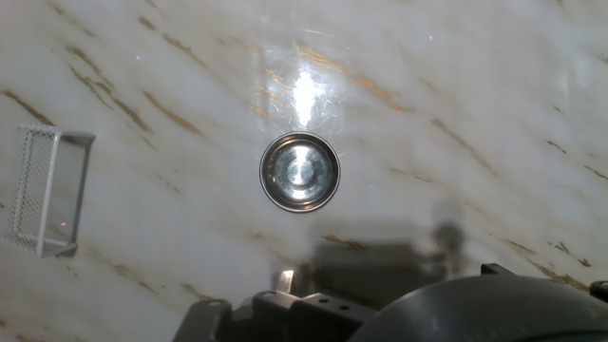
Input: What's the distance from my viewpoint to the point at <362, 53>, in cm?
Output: 42.5 centimeters.
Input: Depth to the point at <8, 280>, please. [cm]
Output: 43.0 centimeters.
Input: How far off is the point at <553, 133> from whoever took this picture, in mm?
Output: 426 millimeters.
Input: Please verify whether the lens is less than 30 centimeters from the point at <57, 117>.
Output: No.
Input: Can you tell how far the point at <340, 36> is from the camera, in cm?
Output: 42.4 centimeters.
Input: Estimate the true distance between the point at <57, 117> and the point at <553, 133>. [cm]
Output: 49.0 centimeters.
